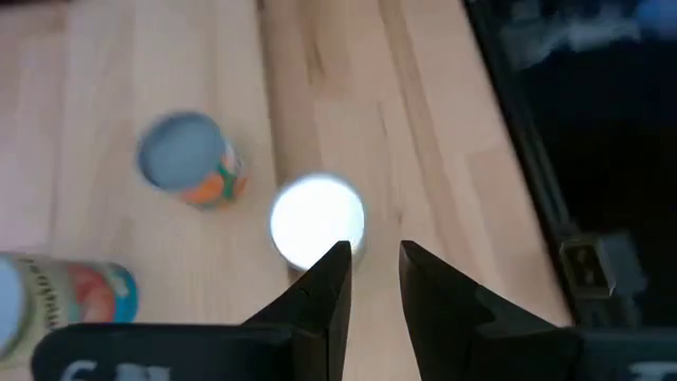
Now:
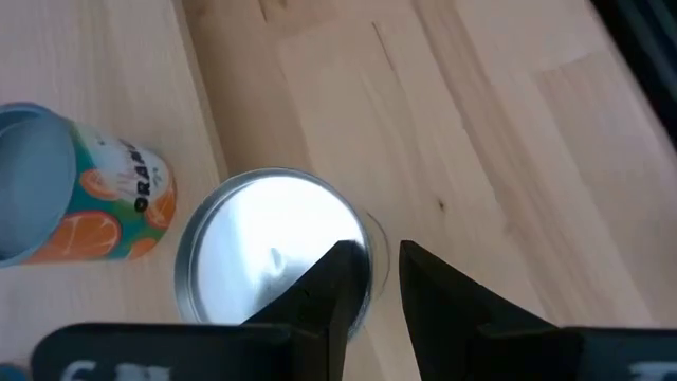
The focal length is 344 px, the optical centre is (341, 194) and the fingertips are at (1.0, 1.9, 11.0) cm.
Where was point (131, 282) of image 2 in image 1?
[209, 226]
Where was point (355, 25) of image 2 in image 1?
[367, 101]
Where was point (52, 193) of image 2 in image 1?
[200, 162]
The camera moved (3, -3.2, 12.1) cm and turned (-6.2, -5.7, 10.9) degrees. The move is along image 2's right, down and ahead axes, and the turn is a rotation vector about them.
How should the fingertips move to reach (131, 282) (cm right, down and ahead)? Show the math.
Match in image 1: (209, 226)
Lens distortion: small
With the camera's turn undone = (209, 226) rotated by (6.2, 5.7, -10.9) degrees = (252, 209)
Disparity in x = 252 − 131 = 121 px
Pixels from centre = 252 − 341 = -89 px
Depth = (focal length × move right − pixels from centre × move ahead) ÷ disparity = (344 × 3 − (-89) × 12.1) ÷ 121 = (1032 − (-1076.9)) ÷ 121 = 2108.9 ÷ 121 = 17.4 cm
Right of the camera = (x − centre x) × depth ÷ focal length = (131 − 341) × 17.4 ÷ 344 = -10.6 cm
Down from the camera = (y − centre y) × depth ÷ focal length = (282 − 194) × 17.4 ÷ 344 = 4.5 cm
Offset = (right, down, depth) − fingertips = (-10.6, 4.5, 17.4) − (1.0, 1.9, 11.0) = (-11.6, 2.6, 6.4) cm
Would closing now pinch that exact spot? no
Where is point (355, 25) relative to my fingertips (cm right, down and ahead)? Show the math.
Match in image 1: (367, 101)
Lens distortion: small
With the camera's turn undone = (367, 101) rotated by (6.2, 5.7, -10.9) degrees = (381, 52)
Disparity in y = 52 − 25 = 27 px
Pixels from centre = 52 − 194 = -142 px
Depth = (focal length × move down − pixels from centre × move ahead) ÷ disparity = (344 × (-3.2) − (-142) × 12.1) ÷ 27 = (-1100.8 − (-1718.2)) ÷ 27 = 617.4 ÷ 27 = 22.9 cm
Right of the camera = (x − centre x) × depth ÷ focal length = (355 − 341) × 22.9 ÷ 344 = 0.9 cm
Down from the camera = (y − centre y) × depth ÷ focal length = (25 − 194) × 22.9 ÷ 344 = -11.3 cm
Offset = (right, down, depth) − fingertips = (0.9, -11.3, 22.9) − (1.0, 1.9, 11.0) = (-0.1, -13.2, 11.9) cm
Would closing now pinch that exact spot? no
